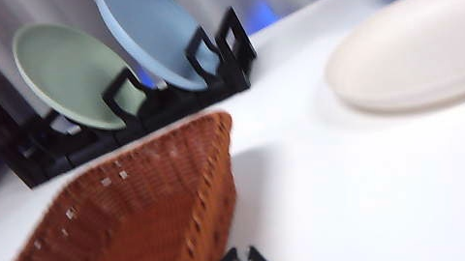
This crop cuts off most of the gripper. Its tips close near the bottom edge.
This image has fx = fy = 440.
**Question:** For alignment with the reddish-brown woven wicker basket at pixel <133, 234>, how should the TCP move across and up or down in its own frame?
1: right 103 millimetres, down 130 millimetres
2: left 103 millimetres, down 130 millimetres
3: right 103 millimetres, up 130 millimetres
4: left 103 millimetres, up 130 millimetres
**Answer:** 2

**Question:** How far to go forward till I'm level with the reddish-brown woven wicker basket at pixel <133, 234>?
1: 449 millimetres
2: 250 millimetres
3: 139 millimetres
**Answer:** 2

